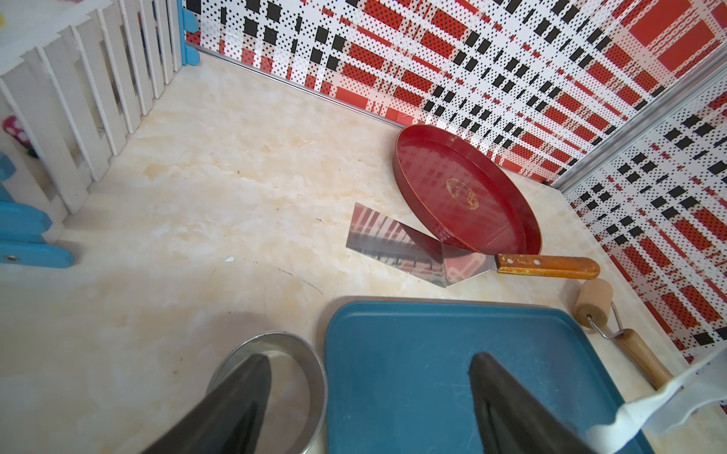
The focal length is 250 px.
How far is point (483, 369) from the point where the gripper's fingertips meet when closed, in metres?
0.040

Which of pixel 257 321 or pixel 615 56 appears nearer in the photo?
pixel 257 321

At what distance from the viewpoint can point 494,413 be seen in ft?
0.254

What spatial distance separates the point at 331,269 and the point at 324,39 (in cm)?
38.9

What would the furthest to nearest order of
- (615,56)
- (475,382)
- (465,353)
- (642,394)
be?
(615,56) → (642,394) → (465,353) → (475,382)

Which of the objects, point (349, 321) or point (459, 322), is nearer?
point (349, 321)

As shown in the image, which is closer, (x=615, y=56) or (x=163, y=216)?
(x=163, y=216)

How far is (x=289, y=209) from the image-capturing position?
0.908ft

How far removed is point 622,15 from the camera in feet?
1.525

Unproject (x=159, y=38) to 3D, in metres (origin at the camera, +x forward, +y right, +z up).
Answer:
(0.265, -0.217, 0.181)

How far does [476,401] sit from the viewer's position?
0.092 metres

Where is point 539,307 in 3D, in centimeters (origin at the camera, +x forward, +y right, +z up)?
(36.8, 24.8, -11.2)

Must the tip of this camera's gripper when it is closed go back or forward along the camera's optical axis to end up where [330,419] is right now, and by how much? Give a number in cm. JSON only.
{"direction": "forward", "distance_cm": 8.3}

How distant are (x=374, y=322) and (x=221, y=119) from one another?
28.4cm

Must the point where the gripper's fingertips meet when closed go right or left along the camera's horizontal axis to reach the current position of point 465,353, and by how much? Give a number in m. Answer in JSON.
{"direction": "right", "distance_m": 0.100}

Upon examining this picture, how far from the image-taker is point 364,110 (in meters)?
0.544

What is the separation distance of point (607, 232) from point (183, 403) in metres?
0.911

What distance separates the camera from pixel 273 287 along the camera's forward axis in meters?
0.221

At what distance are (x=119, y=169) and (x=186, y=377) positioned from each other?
0.586ft

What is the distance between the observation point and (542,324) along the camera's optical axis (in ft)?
1.123

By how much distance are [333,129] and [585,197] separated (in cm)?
75.5

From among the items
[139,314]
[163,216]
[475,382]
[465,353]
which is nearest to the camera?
[475,382]

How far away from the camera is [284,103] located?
38.5cm

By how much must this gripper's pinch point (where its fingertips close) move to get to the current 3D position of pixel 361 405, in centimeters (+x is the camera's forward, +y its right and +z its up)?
(9.8, -0.4, -7.8)

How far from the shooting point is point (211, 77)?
345 millimetres

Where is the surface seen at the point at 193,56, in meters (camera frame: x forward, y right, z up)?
(0.331, -0.227, 0.205)

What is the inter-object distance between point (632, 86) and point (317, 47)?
695mm
